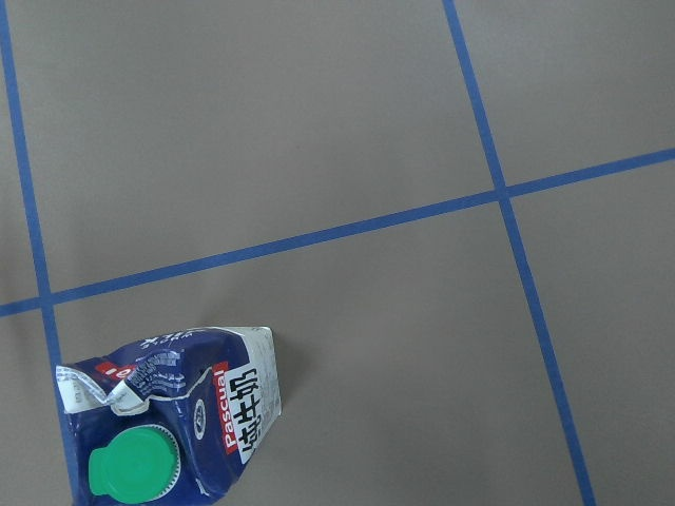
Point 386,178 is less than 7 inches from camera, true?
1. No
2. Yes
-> 1
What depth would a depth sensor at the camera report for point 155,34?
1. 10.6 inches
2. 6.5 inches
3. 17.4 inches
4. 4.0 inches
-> 3
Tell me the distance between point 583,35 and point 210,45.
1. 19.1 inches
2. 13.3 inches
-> 2
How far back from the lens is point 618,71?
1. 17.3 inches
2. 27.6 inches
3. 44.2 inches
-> 1
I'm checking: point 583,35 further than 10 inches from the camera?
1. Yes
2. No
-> 1
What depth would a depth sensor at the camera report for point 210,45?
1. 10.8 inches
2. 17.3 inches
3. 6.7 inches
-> 2
